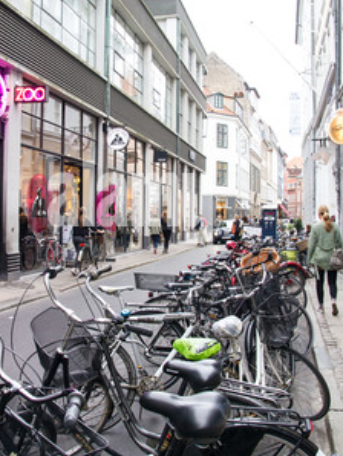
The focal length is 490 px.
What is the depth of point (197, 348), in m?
2.859
